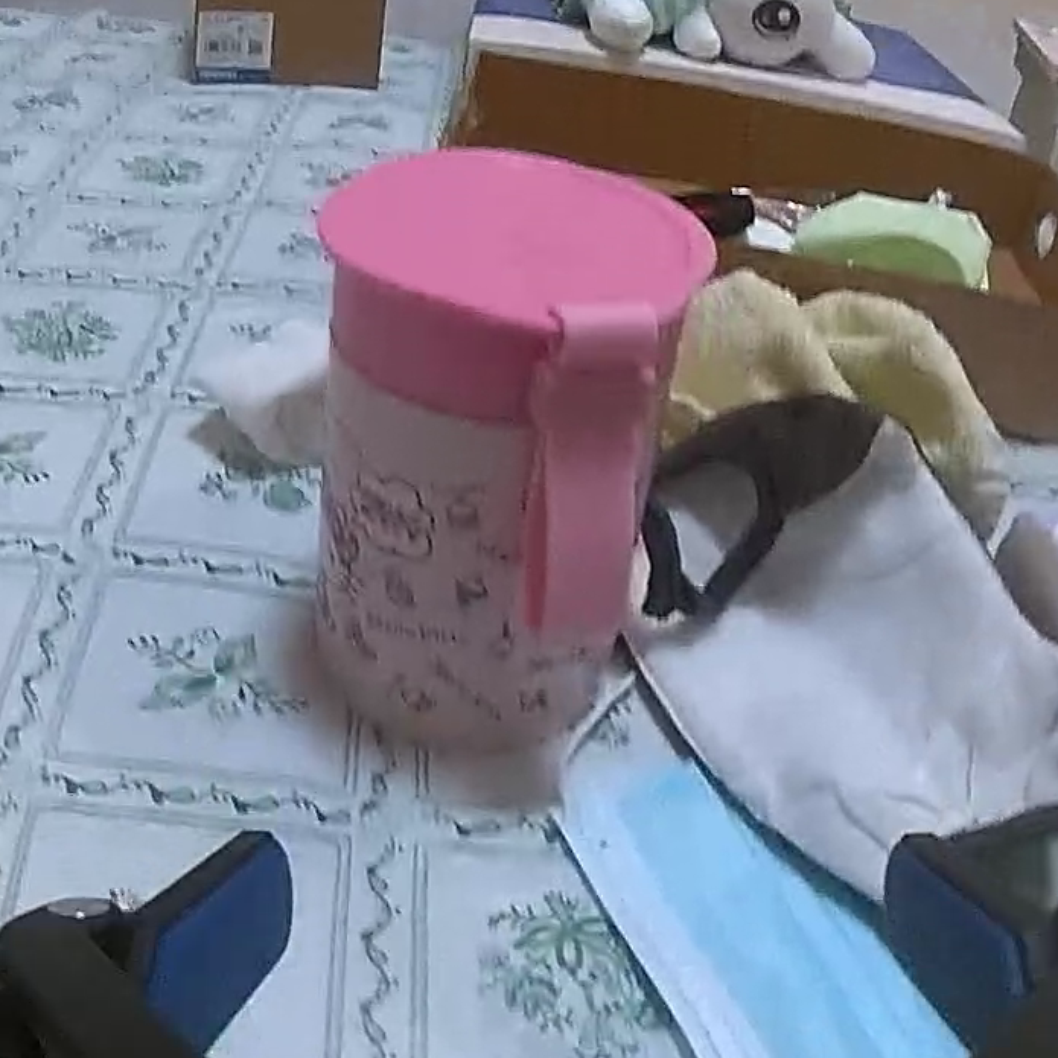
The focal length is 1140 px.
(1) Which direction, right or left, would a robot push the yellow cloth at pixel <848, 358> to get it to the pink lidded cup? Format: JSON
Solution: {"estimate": "left"}
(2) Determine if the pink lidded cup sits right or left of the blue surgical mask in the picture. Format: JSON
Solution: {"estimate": "left"}
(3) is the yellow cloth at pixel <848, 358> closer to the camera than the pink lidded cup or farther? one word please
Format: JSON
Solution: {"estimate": "farther"}
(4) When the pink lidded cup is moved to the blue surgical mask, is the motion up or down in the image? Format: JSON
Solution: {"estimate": "down"}
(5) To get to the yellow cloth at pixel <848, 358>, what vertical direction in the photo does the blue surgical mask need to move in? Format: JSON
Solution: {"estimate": "up"}
